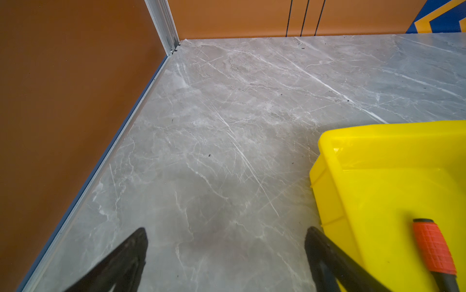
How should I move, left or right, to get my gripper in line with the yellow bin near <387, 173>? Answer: Right.
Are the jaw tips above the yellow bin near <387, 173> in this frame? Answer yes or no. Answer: No.
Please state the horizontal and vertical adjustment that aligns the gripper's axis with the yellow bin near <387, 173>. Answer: Right: 205 millimetres, down: 39 millimetres.
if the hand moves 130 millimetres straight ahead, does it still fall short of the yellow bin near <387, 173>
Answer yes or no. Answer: No.
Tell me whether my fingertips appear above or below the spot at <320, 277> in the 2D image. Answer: Above.
